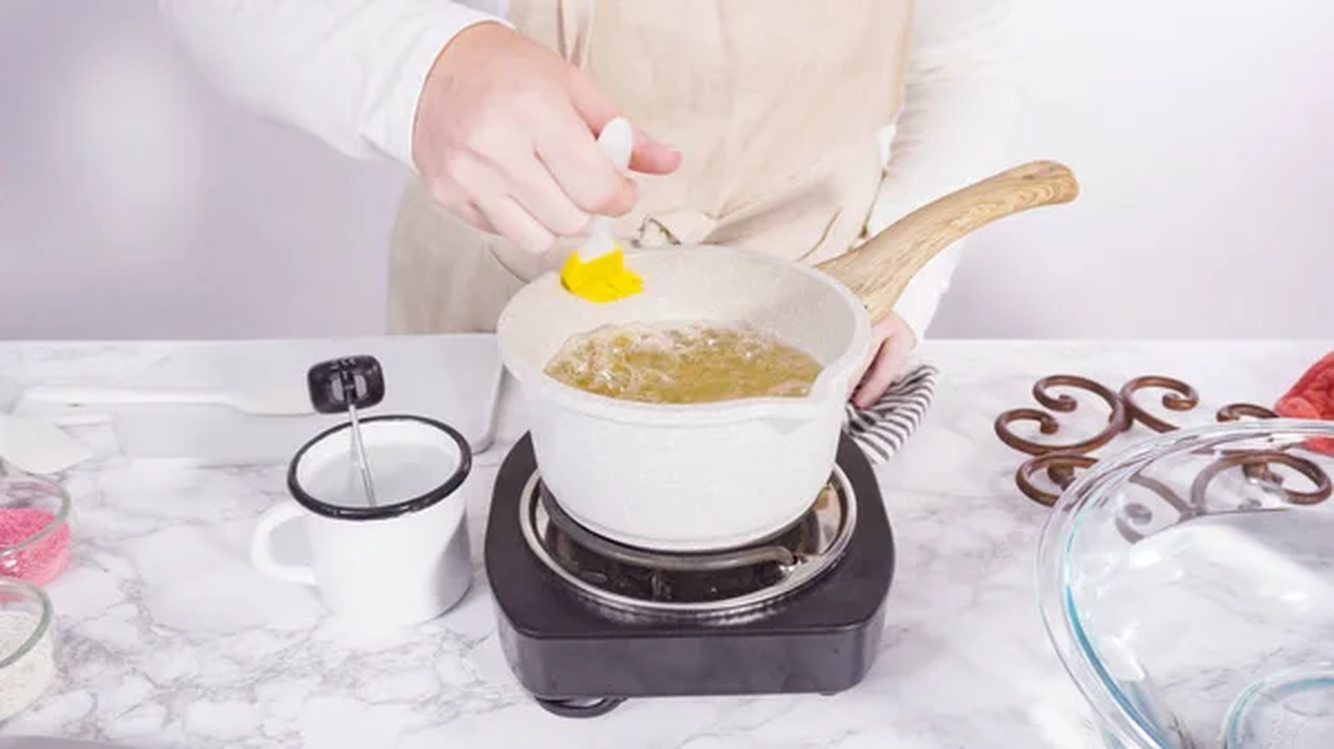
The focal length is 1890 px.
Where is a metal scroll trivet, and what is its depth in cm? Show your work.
Position in the image: (1126, 421)
Edges: (997, 425), (1326, 474)
Apparent size = √((1326 − 997)² + (474 − 425)²) = 333 px
True size ≈ 17.7 cm
Depth = focal length × true size ÷ apparent size = 1890 × 17.7 ÷ 333 = 100.5 cm
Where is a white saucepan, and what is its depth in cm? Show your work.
Position in the image: (730, 438)
Edges: (552, 487), (1068, 172)
Apparent size = √((1068 − 552)² + (487 − 172)²) = 605 px
True size ≈ 26.9 cm
Depth = focal length × true size ÷ apparent size = 1890 × 26.9 ÷ 605 = 84.0 cm
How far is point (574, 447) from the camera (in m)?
0.828
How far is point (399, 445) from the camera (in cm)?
93.2
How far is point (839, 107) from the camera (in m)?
1.206
